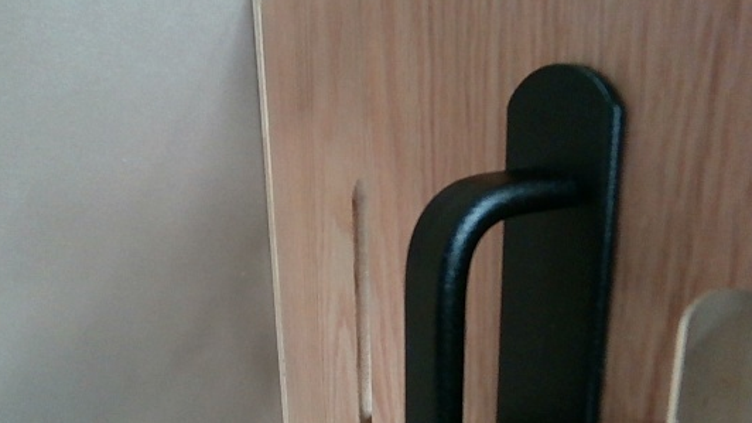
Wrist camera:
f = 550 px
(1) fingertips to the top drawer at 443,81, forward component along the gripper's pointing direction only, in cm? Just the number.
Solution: 0.9
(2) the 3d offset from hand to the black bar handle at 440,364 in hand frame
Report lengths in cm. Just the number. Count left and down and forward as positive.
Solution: [-3.7, -4.0, -5.7]
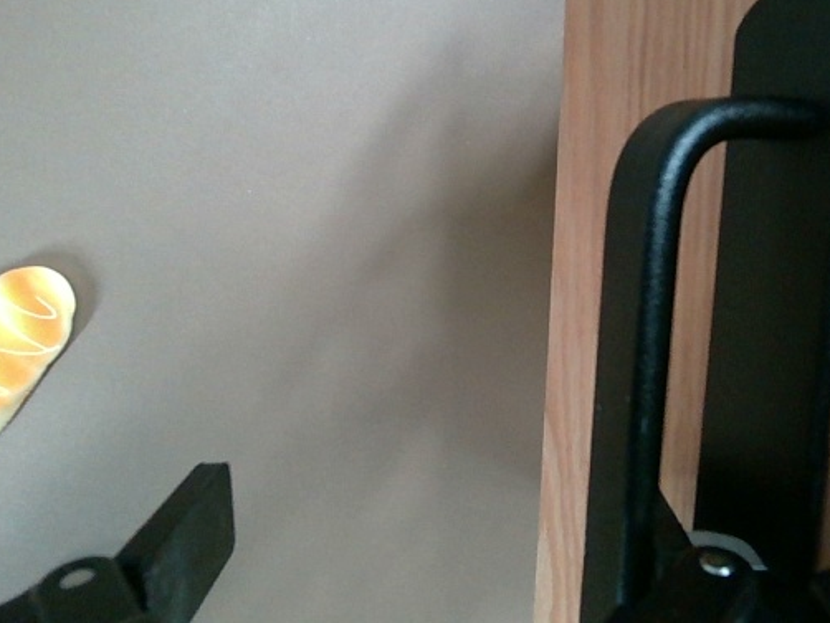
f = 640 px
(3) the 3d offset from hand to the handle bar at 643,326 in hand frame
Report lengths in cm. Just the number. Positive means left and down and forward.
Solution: [-3.9, -4.9, -5.9]
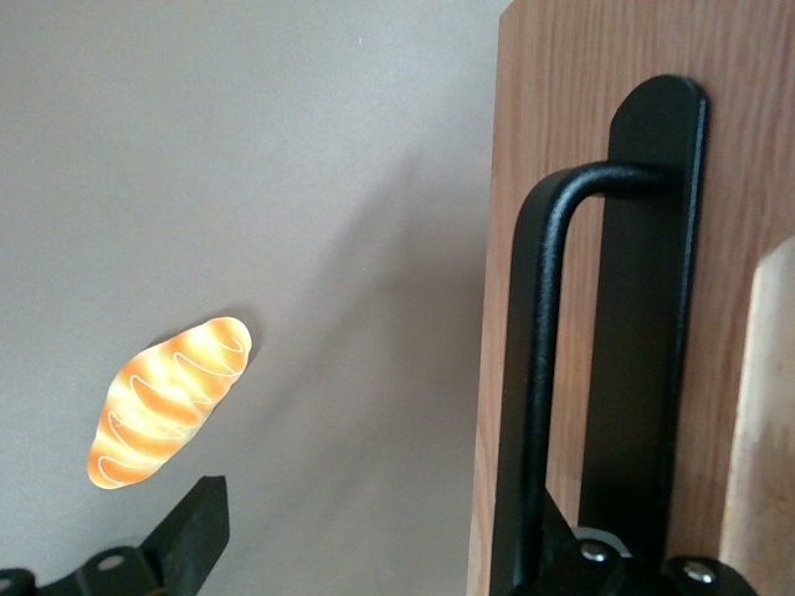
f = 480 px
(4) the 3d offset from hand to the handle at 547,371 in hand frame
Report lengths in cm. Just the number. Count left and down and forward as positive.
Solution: [-4.2, -4.8, -5.6]
